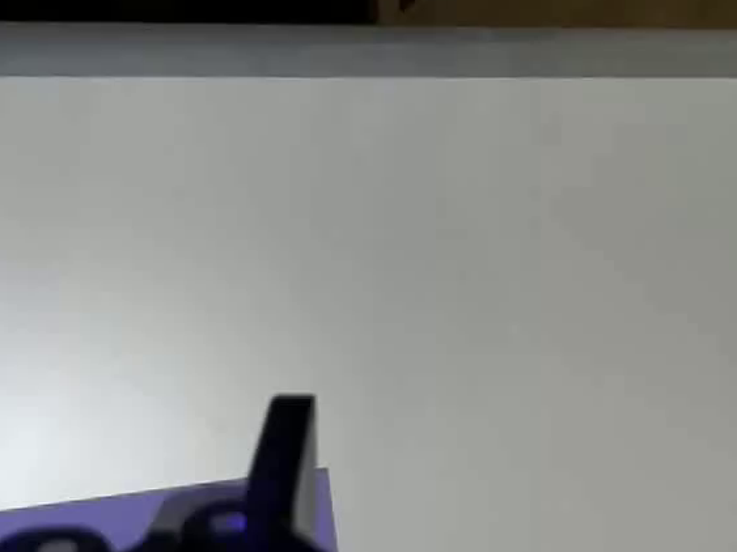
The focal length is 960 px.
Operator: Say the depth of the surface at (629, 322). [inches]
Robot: That's 27.0 in.
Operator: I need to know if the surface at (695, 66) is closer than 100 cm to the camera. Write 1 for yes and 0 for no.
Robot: 1
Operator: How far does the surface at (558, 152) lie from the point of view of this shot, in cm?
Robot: Somewhere near 66.9 cm.
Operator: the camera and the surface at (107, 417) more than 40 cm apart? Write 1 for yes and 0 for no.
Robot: 1
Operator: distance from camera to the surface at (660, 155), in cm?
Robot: Maybe 68.0 cm.
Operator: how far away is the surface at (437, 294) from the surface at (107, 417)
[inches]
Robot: approx 9.3 in
